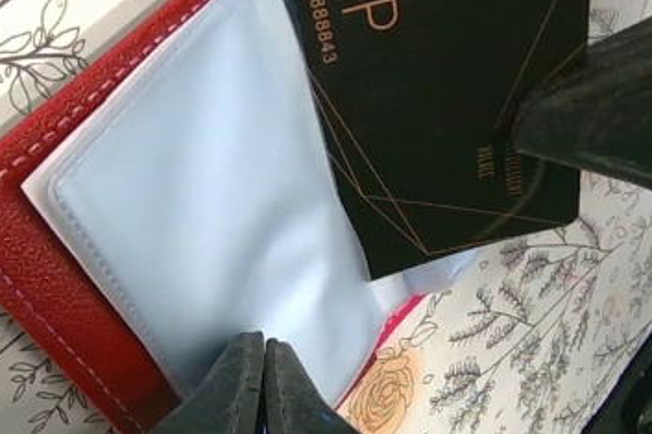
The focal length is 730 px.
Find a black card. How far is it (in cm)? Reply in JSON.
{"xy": [442, 47], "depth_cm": 14.0}
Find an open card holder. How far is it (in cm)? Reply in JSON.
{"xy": [172, 187], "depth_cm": 12.7}
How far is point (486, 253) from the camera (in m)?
0.214
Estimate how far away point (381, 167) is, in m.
0.154
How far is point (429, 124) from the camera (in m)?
0.150
